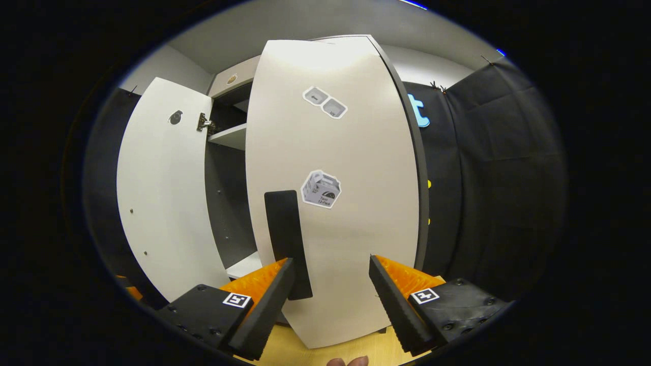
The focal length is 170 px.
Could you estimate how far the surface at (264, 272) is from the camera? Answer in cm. The surface at (264, 272) lies at roughly 11.1cm from the camera.
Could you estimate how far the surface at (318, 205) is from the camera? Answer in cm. The surface at (318, 205) lies at roughly 24.2cm from the camera.
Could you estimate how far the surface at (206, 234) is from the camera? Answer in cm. The surface at (206, 234) lies at roughly 32.0cm from the camera.
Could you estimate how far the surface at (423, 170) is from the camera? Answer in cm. The surface at (423, 170) lies at roughly 24.1cm from the camera.
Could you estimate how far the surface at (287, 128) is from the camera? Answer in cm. The surface at (287, 128) lies at roughly 23.8cm from the camera.
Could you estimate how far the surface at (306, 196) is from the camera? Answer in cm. The surface at (306, 196) lies at roughly 24.1cm from the camera.
